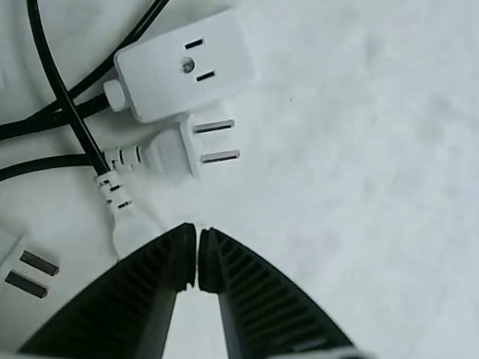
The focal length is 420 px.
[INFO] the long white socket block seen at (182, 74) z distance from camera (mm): 150
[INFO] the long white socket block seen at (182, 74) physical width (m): 0.028
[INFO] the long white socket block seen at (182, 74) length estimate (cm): 5.4
